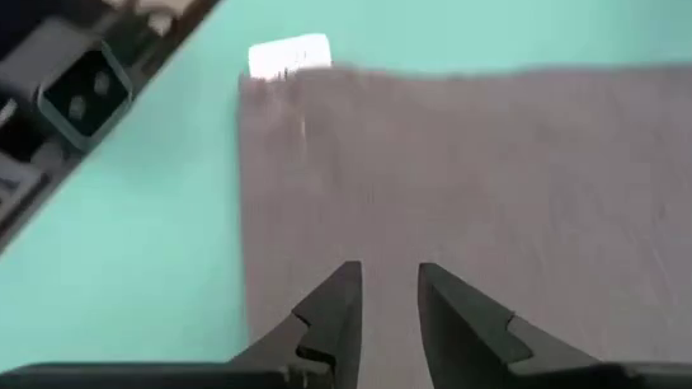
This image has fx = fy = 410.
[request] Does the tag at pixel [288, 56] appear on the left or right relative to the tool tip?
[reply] Left.
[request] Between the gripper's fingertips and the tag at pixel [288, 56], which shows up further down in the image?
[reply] The gripper's fingertips.
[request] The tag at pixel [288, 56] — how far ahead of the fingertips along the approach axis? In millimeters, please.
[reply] 176 mm.
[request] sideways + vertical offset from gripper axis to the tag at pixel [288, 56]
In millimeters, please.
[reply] 47 mm to the left, 55 mm up.
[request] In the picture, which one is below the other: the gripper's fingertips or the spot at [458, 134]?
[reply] The gripper's fingertips.
